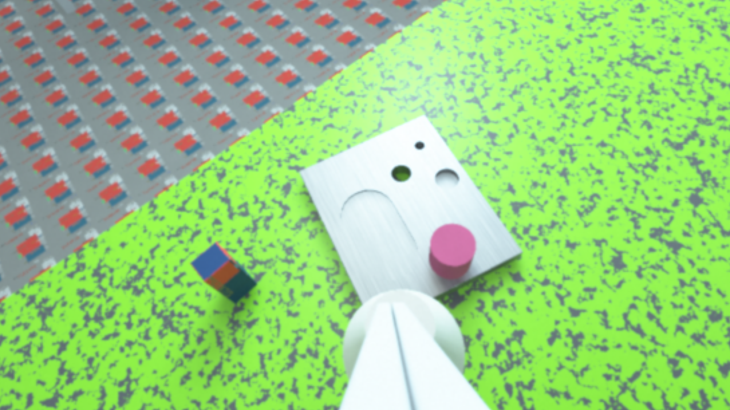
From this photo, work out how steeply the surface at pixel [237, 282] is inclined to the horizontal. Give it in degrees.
90
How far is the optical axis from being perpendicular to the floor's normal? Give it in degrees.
62
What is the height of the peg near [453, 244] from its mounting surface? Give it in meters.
0.037
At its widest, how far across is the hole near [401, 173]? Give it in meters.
0.022
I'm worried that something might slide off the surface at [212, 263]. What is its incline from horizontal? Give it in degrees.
1
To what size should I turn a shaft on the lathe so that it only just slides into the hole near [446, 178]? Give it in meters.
0.025
